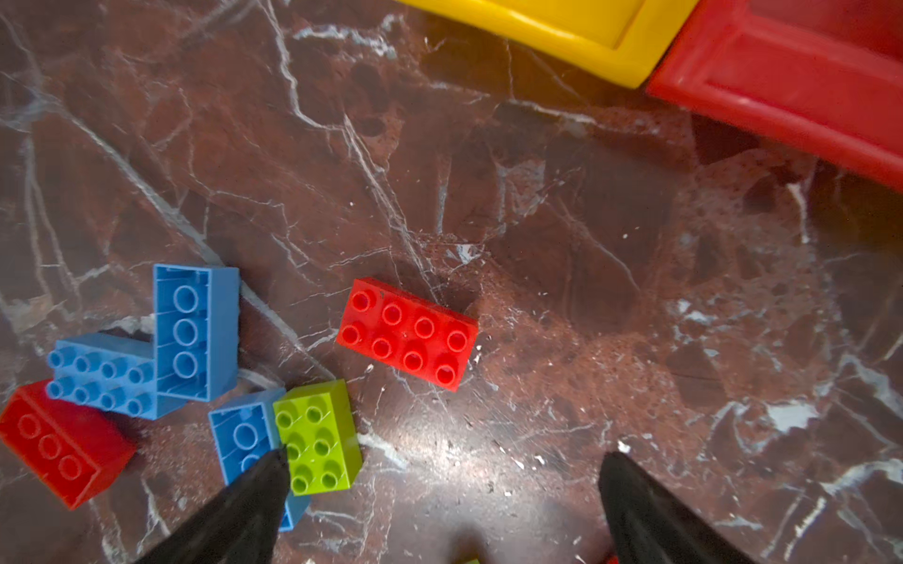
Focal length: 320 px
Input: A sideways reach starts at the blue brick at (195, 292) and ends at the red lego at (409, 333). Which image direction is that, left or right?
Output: right
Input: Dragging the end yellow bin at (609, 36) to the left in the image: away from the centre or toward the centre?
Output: toward the centre
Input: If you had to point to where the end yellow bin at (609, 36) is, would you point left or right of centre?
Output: right
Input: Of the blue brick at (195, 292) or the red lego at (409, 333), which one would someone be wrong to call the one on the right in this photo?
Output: the blue brick
